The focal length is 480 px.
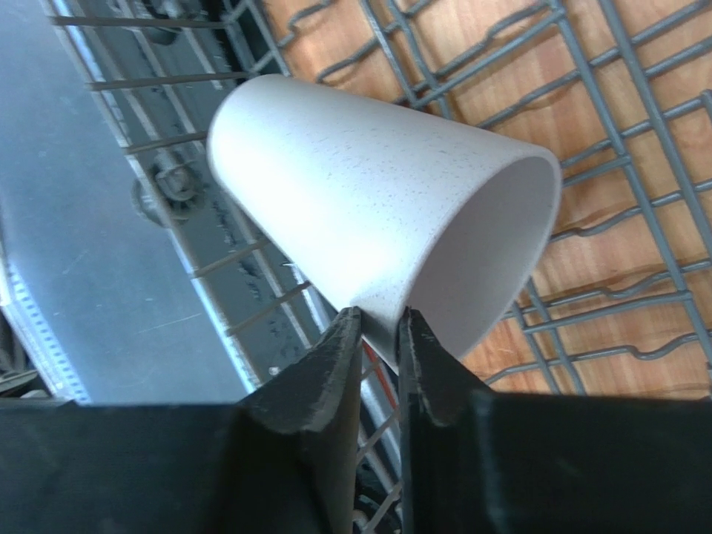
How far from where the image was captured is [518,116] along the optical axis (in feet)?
0.655

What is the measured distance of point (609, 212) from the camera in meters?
0.192

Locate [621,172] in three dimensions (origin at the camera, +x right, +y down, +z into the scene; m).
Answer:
(0.105, -0.038, 0.184)

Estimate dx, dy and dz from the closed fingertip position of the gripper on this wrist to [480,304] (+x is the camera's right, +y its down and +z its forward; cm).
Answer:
(4.5, -0.1, 4.6)

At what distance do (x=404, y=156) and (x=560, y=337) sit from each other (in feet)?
0.443

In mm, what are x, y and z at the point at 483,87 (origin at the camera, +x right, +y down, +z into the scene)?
(55, -77, 202)

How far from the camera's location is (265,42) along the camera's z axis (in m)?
0.257

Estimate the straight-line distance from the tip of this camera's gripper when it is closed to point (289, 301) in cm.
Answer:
10.3

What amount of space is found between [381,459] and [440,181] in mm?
256

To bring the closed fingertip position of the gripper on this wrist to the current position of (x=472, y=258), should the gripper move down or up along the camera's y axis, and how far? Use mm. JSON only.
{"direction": "up", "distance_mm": 20}

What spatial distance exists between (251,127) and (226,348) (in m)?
0.245

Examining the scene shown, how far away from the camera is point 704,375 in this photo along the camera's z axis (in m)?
0.195

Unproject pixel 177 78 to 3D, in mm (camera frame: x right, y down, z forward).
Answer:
(-84, -88, 228)

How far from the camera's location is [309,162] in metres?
0.161

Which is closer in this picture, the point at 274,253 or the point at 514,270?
the point at 514,270

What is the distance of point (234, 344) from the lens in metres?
0.214

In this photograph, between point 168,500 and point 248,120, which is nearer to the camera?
point 168,500

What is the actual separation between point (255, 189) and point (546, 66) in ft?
0.409

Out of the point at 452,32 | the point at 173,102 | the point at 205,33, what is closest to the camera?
the point at 452,32

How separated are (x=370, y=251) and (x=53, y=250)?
19.09 inches

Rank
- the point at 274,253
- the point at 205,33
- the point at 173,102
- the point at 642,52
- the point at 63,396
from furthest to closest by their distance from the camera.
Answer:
the point at 63,396, the point at 274,253, the point at 205,33, the point at 173,102, the point at 642,52

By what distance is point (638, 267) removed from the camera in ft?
0.637

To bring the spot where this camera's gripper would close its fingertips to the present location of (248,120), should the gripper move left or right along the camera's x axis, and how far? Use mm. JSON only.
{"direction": "left", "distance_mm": 48}

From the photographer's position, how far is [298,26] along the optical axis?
9.58 inches

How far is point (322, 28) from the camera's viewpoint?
0.773 feet

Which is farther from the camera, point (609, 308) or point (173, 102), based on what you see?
point (173, 102)

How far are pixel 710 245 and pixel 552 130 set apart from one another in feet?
0.244
